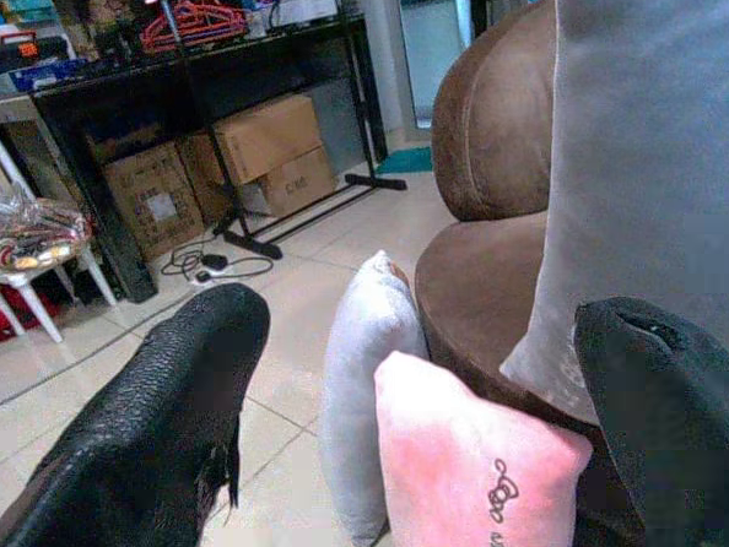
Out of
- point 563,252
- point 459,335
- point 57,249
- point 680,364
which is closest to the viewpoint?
point 680,364

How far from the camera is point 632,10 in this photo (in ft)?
0.78

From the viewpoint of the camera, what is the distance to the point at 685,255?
0.27 m

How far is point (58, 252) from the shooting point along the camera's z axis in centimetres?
148.9

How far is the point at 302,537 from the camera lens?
818 millimetres

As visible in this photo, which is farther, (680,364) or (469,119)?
(469,119)

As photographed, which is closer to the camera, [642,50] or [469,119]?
[642,50]

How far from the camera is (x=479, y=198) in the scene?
0.80 metres

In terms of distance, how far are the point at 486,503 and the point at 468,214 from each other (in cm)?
48.4

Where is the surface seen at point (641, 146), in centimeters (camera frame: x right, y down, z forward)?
(14.7, -6.8, 26.2)

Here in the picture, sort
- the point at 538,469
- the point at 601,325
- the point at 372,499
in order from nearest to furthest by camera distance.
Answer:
the point at 601,325
the point at 538,469
the point at 372,499

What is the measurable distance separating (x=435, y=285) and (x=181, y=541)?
2.112ft

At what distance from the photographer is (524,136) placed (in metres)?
0.78

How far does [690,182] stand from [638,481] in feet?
0.75

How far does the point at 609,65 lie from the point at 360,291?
1.707ft

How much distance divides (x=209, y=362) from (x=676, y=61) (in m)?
0.27

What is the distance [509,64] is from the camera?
30.25 inches

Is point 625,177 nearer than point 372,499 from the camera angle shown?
Yes

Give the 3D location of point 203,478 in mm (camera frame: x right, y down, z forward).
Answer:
(-23, 29, 72)

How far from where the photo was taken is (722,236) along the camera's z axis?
26.0cm

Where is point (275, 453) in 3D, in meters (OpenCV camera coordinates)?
(-0.175, 0.356, 0.992)

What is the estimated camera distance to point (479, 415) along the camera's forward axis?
0.51 m

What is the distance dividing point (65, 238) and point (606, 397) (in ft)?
5.59
